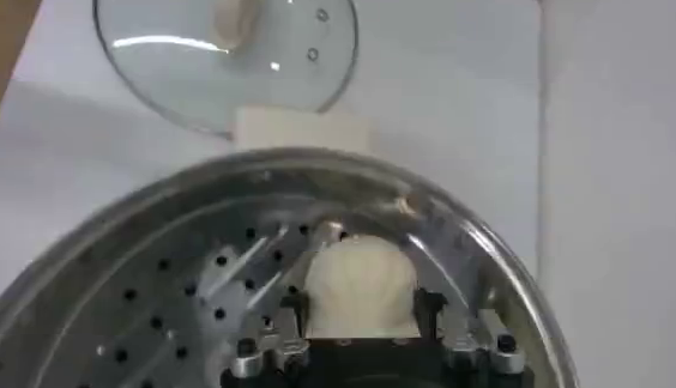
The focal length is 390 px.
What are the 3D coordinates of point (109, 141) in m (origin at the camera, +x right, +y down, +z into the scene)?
(-0.225, -0.051, 0.387)

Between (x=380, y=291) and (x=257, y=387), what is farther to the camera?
(x=380, y=291)

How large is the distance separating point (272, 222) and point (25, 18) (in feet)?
4.70

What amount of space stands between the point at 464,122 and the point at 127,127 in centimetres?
38.5

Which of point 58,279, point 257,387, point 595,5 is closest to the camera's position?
point 257,387

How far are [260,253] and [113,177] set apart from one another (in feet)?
0.72

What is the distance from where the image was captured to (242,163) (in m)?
0.19

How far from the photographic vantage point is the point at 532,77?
54.3 cm

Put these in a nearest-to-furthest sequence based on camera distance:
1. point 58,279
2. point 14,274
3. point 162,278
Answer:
point 58,279
point 162,278
point 14,274

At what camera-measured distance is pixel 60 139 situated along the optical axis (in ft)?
1.24

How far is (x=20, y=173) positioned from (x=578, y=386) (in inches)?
18.38

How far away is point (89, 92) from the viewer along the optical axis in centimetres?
39.5

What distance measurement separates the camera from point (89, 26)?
16.24 inches

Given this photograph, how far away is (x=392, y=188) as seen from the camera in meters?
0.21

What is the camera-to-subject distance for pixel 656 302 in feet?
1.16

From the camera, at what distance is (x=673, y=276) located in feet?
1.13

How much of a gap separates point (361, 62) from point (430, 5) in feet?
0.48

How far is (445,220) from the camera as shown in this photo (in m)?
0.22

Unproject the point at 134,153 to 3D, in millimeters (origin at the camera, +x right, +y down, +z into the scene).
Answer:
(-201, -39, 390)

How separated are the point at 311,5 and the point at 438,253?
37.1 centimetres

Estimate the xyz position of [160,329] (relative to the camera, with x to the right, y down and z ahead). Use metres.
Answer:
(-0.103, 0.079, 0.224)

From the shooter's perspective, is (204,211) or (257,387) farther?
(204,211)
